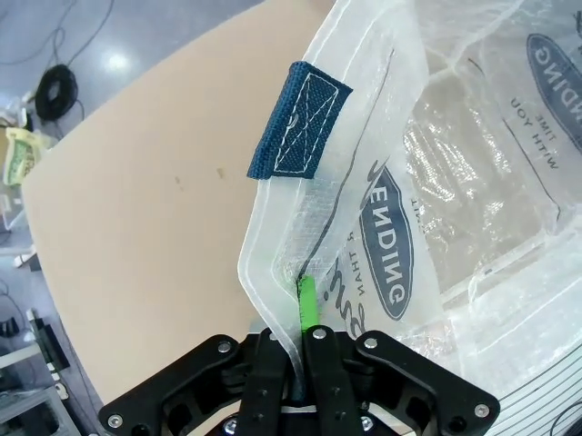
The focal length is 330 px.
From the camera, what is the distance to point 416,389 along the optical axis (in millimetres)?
85

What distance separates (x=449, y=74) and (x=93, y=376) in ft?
2.19

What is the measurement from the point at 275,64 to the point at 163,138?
0.562ft

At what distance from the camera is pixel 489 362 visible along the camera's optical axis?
1.056 feet

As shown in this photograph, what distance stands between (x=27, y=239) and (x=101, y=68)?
112.7 cm

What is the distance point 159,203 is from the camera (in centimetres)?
40.0

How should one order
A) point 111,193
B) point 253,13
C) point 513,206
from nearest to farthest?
point 513,206 < point 253,13 < point 111,193

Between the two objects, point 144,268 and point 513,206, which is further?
point 144,268

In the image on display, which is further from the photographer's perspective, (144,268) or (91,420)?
(91,420)

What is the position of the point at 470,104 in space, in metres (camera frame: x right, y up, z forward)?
(0.207, 0.136, 0.323)

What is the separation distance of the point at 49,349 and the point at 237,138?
202.0 cm

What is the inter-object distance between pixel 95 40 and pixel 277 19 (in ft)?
5.65

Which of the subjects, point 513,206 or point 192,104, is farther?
point 192,104

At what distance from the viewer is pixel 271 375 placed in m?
0.09

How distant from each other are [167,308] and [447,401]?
0.39 metres

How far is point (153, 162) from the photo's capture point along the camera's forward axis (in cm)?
40.1

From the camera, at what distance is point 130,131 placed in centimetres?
40.8

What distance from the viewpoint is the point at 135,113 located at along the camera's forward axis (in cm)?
40.7

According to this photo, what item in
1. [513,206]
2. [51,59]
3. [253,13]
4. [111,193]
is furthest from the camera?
[51,59]

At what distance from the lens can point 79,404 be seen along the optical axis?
1571 millimetres

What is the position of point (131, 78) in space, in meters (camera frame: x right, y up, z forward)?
(-0.786, 0.711, 1.396)

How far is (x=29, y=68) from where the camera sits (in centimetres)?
156.9

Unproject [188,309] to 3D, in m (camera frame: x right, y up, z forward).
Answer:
(-0.129, -0.111, 0.396)
